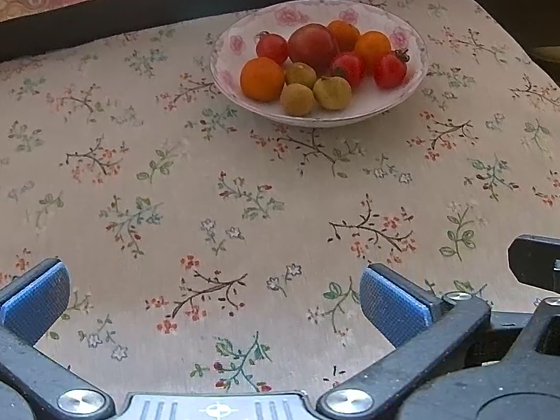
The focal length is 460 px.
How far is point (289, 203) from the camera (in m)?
0.30
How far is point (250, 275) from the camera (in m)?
0.27
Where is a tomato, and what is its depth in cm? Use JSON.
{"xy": [345, 65], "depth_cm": 34.3}
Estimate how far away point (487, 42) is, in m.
0.39
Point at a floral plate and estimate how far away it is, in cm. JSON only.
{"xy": [281, 19], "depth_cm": 42.4}
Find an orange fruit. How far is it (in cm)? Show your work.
Position in the image: (261, 76)
Endpoints: (240, 74), (284, 83)
Apparent size = sqrt((284 - 240)^2 + (83 - 74)^2) = 45 px
True size ≈ 3.5 cm
Distance from the camera = focal length * true size / apparent size = 460 * 3.5 / 45 = 35.8 cm
